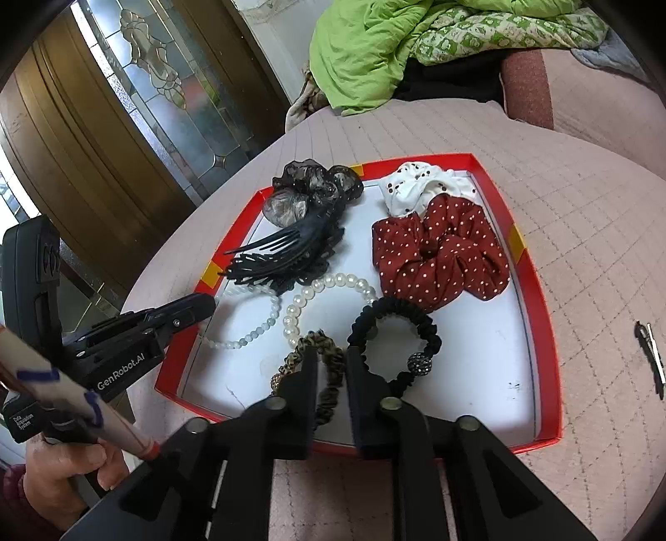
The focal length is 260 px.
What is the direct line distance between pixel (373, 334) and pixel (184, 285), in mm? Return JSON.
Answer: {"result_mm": 257}
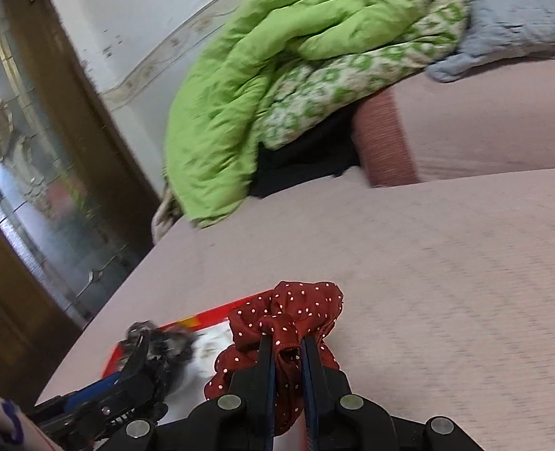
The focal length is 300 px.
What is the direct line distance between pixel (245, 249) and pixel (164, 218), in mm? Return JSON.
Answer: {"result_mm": 434}
